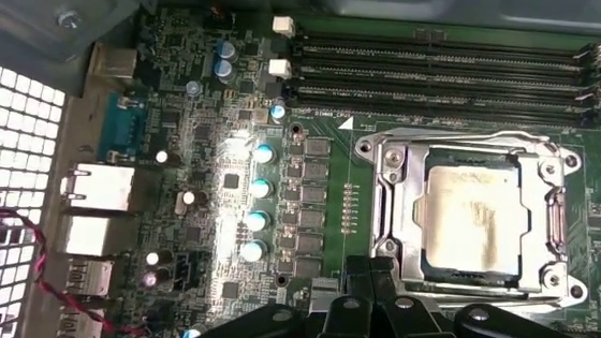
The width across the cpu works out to 2 in.
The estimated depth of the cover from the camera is 7 in.
